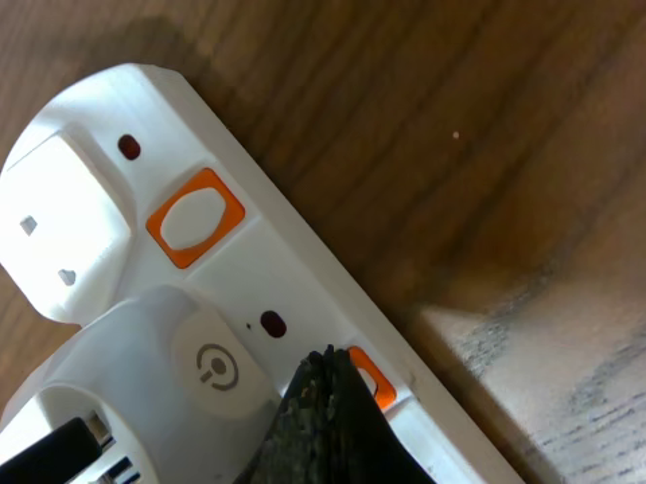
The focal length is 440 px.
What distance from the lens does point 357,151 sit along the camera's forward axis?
11.5cm

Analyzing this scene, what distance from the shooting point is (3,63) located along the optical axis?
0.15 meters

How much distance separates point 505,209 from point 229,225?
67mm

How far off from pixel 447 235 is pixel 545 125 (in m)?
0.03

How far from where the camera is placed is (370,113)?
0.11m

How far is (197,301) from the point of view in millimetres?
97

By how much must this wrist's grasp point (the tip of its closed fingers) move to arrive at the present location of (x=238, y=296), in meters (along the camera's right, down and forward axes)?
(-0.017, -0.021, 0.011)

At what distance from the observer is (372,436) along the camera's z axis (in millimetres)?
65

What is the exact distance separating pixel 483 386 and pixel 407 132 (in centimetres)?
7.0

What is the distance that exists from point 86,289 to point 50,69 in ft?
0.27

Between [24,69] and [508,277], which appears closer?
[508,277]

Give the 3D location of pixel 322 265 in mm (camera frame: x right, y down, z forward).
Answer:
(0, 6, 112)

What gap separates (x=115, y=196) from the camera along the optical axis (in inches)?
4.19

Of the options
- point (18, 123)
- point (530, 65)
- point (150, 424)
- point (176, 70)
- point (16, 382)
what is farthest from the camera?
point (16, 382)

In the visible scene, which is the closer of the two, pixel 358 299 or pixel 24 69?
pixel 358 299

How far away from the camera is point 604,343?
106mm

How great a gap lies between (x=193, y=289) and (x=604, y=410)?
0.10m

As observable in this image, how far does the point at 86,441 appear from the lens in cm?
7.5

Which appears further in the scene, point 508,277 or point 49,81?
point 49,81

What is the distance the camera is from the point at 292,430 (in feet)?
0.22

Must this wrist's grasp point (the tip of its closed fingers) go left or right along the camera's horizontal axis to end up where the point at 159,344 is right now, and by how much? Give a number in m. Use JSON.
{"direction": "left", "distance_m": 0.028}

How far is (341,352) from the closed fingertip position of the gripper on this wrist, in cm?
1.3

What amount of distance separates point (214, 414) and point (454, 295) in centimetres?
6.6

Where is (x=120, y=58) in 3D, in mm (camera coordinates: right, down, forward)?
(-63, -57, 133)

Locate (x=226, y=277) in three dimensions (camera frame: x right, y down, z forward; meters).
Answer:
(-0.024, 0.009, 0.106)

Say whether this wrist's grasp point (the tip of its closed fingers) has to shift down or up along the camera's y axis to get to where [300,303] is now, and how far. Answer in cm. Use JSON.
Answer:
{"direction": "up", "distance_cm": 2.0}

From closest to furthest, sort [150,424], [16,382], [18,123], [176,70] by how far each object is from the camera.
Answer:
[150,424] → [176,70] → [18,123] → [16,382]
